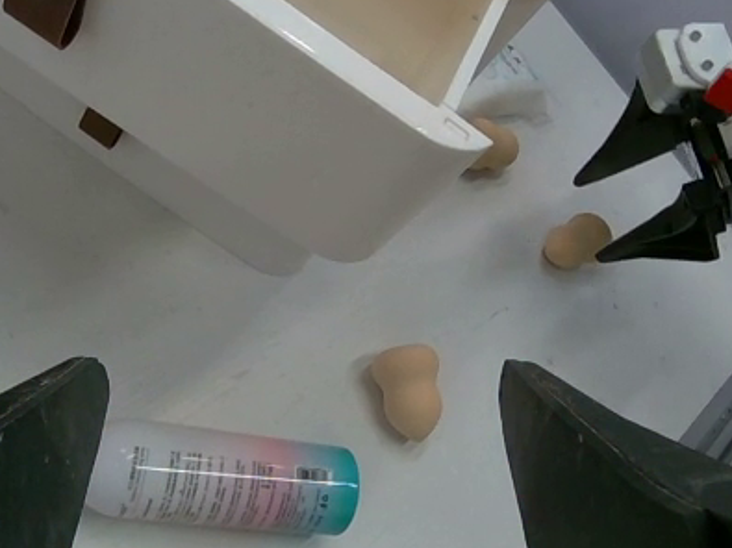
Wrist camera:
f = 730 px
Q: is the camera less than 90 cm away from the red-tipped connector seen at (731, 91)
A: yes
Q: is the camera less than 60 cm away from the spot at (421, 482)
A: yes
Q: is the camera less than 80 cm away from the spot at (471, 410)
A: yes
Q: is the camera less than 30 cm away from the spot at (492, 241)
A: no
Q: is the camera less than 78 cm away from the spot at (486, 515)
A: yes
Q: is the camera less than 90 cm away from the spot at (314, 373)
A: yes
